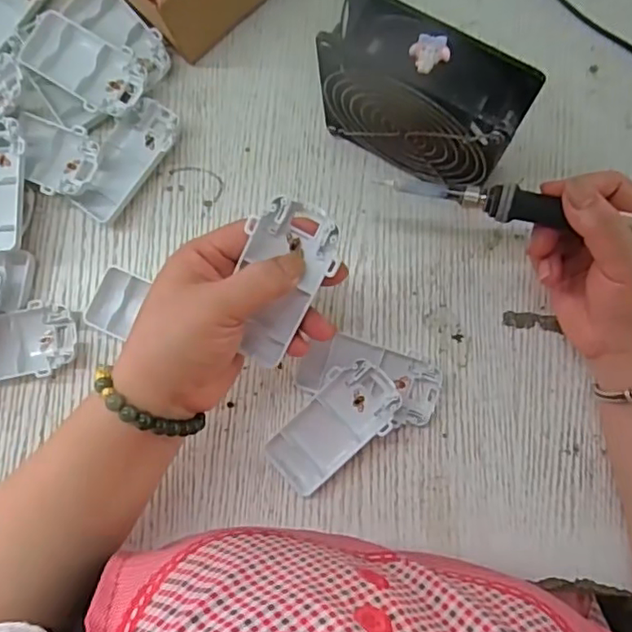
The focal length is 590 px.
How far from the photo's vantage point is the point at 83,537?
1.052ft

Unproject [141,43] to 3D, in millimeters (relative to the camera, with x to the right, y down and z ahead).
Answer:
(-129, -201, 433)

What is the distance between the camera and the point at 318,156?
42.3 cm

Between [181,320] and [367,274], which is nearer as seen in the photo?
[181,320]

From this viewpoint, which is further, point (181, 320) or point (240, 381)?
point (240, 381)

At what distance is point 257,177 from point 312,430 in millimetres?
184

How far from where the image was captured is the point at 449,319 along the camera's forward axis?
40.3 centimetres

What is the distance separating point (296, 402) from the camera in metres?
0.41

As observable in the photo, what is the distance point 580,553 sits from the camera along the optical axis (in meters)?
0.38

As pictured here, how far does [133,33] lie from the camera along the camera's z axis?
430 mm

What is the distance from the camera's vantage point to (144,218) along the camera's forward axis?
1.408 ft

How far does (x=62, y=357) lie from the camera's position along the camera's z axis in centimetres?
41.3

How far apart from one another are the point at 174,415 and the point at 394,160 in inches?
8.86

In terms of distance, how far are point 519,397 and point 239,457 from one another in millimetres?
194

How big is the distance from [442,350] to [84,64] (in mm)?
326

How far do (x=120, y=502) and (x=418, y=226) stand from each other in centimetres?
25.7

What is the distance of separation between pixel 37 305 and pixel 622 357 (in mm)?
380

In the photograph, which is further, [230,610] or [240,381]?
[240,381]

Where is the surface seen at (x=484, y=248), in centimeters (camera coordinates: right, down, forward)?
(11.8, -4.7, 40.5)

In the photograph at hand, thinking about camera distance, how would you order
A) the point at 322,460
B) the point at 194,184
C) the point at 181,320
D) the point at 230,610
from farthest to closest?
the point at 194,184 > the point at 322,460 > the point at 181,320 > the point at 230,610

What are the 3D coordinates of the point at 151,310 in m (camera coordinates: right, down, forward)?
(-0.085, -0.003, 0.306)

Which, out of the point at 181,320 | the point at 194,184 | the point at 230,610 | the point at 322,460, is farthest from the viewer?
the point at 194,184

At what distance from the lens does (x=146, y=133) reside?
0.43 meters
